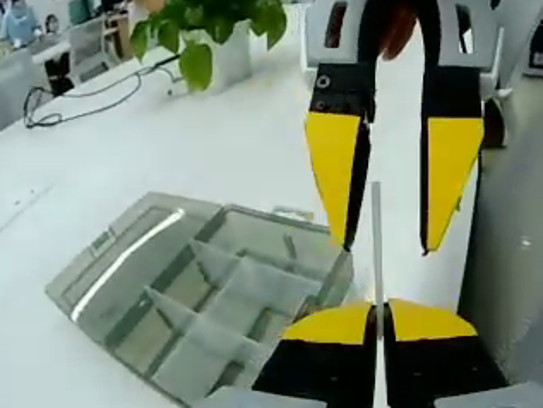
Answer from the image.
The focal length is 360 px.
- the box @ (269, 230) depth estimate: 29.2 centimetres.
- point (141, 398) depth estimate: 22.5 centimetres.
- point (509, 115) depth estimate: 91.9 centimetres.
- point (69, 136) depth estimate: 67.7 centimetres.
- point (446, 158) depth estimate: 11.1 centimetres.
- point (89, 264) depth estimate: 31.0 centimetres.
